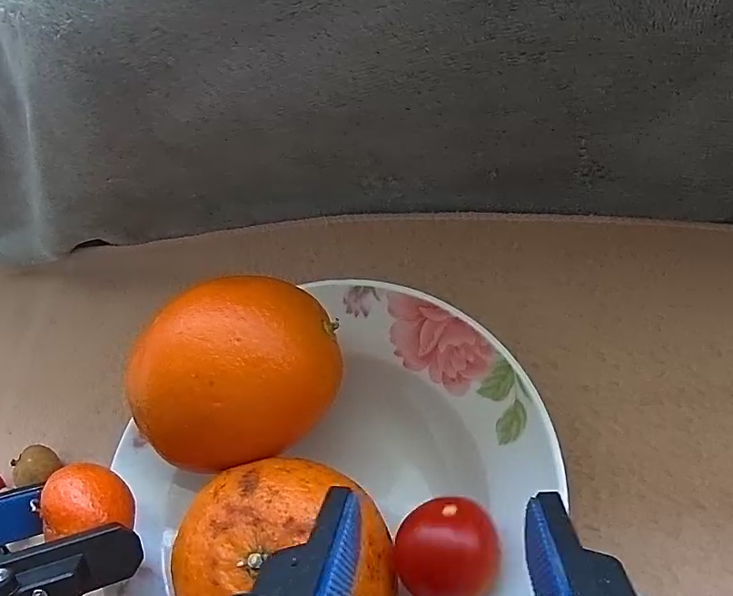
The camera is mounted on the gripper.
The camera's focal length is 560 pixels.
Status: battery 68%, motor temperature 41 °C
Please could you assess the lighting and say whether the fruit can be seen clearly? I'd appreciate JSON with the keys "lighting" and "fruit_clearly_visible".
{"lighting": "adequate", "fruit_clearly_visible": true}

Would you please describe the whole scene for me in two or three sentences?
A white plate with a pink floral design sits on a tan surface, holding orange fruits and a shiny red, round item that looks like a tomato. More small round items are at the left edge, next to a blue and black mechanical part. Dark fingers with blue ridged pads reach in from the bottom, and a dark grey, soft-looking surface fills the background.

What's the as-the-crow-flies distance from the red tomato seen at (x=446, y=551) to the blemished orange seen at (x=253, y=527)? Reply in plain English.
Straight line: 5.2 centimeters.

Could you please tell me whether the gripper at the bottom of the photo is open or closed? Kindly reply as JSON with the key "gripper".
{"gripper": "open"}

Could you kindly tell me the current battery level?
It's at 68%.

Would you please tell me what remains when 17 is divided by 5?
The remainder is 2.

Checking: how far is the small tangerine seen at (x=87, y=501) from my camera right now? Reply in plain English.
Roughly 15.3 centimeters.

